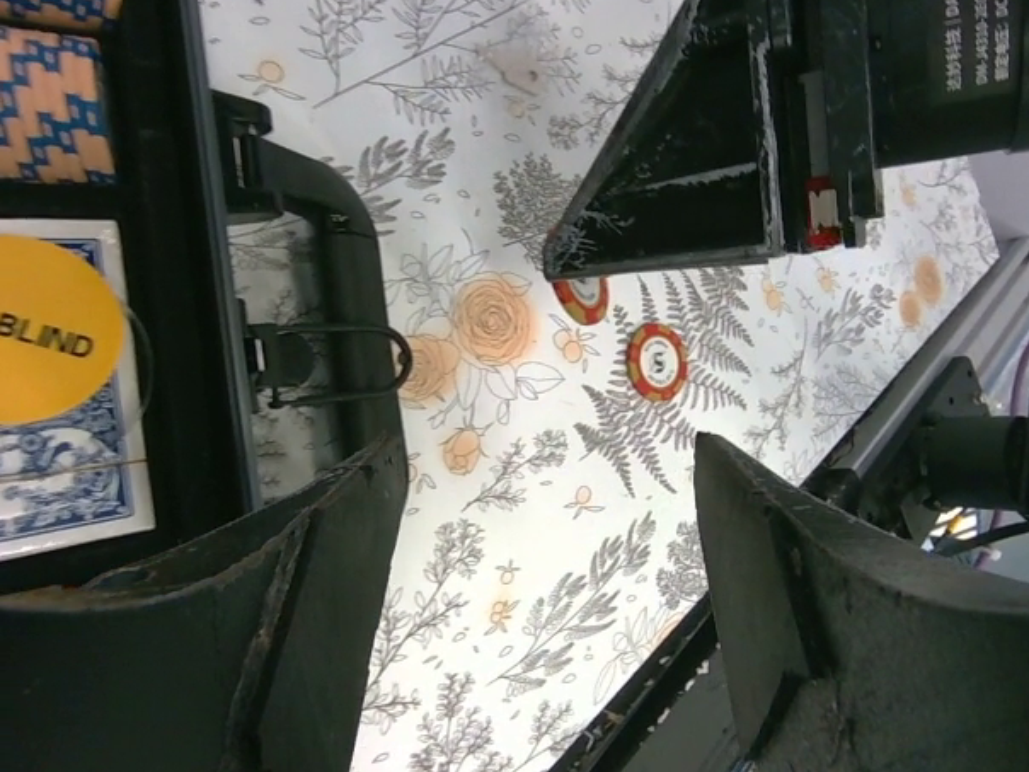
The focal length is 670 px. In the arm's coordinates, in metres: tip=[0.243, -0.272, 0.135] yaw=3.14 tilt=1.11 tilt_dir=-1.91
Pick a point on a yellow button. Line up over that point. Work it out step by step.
Yellow button: pixel (62, 316)
Spot straight below the gripper: (364, 461)
Error right in the picture: about -0.095 m
Error up in the picture: about 0.037 m
Picture right, in the arm's axes = (cos(yaw), sin(yaw)) = (cos(3.14), sin(3.14)) = (-1.000, 0.002)
Picture up, in the arm's axes = (-sin(yaw), cos(yaw)) = (-0.002, -1.000)
Move = error right * picture right + error up * picture up = -0.095 * (-1.000, 0.002) + 0.037 * (-0.002, -1.000) = (0.095, -0.037) m
New position = tip + move = (0.243, -0.272) + (0.095, -0.037) = (0.338, -0.309) m
Distance to move = sqrt(0.095^2 + (-0.037)^2) = 0.102 m
Lined up before moving (within 0.02 m)? 0.102 >= 0.02, so no
